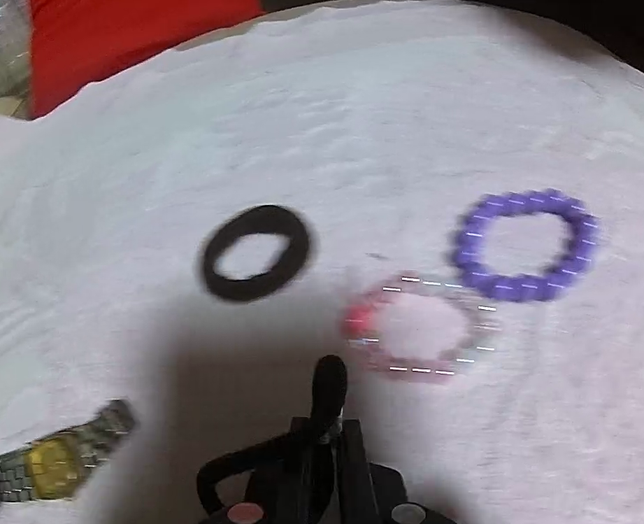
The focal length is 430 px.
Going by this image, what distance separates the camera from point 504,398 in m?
0.118

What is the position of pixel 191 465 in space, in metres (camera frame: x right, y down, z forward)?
(-0.042, 0.065, 0.123)

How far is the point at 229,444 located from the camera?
0.126 m

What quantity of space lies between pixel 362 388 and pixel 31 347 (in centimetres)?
15.7

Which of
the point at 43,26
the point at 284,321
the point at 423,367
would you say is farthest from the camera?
the point at 43,26

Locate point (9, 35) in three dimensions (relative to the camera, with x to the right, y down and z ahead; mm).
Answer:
(-664, -523, 656)

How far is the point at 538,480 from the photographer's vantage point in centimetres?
10.0

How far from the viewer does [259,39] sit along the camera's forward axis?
0.355 meters

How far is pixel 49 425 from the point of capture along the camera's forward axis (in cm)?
14.0

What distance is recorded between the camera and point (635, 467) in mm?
93

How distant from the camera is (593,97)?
0.214 meters

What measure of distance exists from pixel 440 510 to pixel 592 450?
0.050 metres

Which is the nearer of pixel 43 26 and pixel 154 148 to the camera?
pixel 154 148

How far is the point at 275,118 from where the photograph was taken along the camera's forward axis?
0.807ft

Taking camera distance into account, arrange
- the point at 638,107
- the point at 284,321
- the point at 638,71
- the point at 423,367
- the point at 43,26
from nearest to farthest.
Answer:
the point at 423,367 → the point at 284,321 → the point at 638,107 → the point at 638,71 → the point at 43,26

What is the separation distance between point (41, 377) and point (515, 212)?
0.212m

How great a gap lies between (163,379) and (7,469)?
8.3 cm

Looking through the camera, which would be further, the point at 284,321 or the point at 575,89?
the point at 575,89

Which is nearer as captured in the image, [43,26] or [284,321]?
[284,321]

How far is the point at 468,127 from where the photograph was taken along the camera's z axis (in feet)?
0.677

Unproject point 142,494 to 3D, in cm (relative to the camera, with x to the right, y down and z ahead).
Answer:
(-6.0, 7.5, 11.8)

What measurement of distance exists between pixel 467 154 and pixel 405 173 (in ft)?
0.106

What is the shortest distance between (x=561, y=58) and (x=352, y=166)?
7.75 inches
